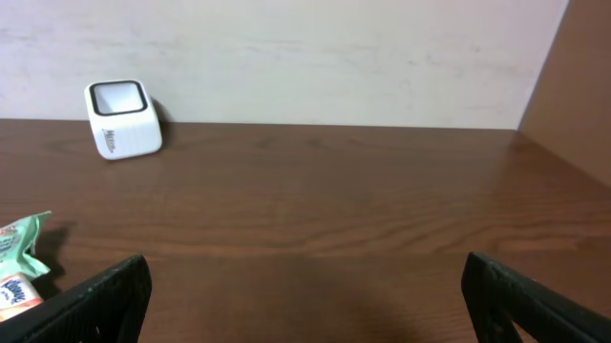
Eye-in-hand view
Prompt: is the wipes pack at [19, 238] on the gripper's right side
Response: no

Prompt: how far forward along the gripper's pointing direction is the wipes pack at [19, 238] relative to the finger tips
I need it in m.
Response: 0.149 metres

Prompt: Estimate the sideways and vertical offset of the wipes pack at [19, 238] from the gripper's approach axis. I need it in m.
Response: left: 0.253 metres / down: 0.098 metres

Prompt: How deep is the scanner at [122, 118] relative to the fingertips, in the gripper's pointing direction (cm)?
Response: 36.0 centimetres

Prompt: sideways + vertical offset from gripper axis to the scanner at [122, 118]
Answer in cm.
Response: left: 26.2 centimetres / down: 4.5 centimetres

